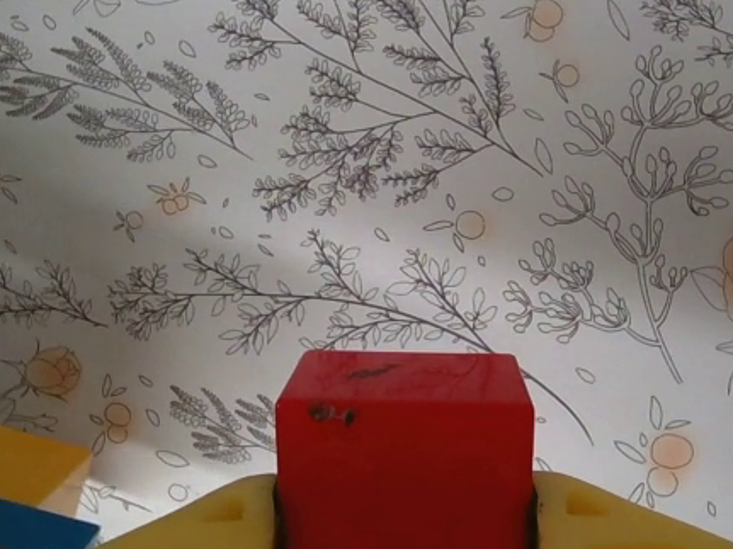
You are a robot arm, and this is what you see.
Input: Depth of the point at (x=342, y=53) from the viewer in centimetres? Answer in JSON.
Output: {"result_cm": 20.9}
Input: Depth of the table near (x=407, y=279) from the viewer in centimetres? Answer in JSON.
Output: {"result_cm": 21.0}
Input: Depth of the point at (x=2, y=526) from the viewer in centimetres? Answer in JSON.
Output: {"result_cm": 14.2}
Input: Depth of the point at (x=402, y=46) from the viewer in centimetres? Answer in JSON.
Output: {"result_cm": 20.7}
